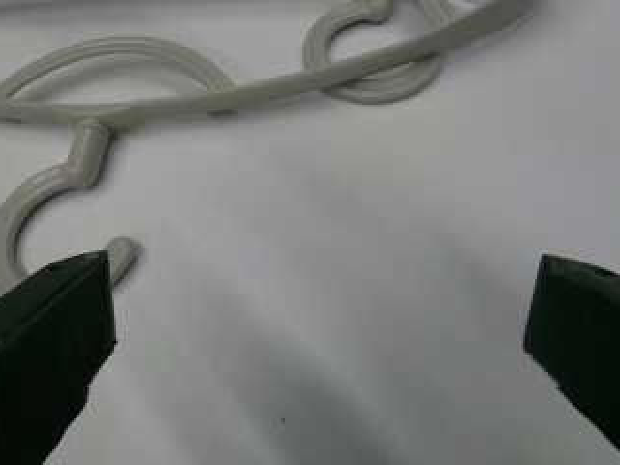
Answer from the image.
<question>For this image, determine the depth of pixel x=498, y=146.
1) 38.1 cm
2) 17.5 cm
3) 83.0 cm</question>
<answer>2) 17.5 cm</answer>
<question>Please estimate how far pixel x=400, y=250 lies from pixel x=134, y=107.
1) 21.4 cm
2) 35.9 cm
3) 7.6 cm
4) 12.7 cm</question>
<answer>4) 12.7 cm</answer>
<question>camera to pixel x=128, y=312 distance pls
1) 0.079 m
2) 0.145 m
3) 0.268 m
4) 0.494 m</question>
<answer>2) 0.145 m</answer>
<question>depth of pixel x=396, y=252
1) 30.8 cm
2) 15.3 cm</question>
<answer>2) 15.3 cm</answer>
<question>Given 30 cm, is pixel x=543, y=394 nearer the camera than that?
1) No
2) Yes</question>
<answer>2) Yes</answer>
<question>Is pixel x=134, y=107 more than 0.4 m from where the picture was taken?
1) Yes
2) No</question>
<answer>2) No</answer>
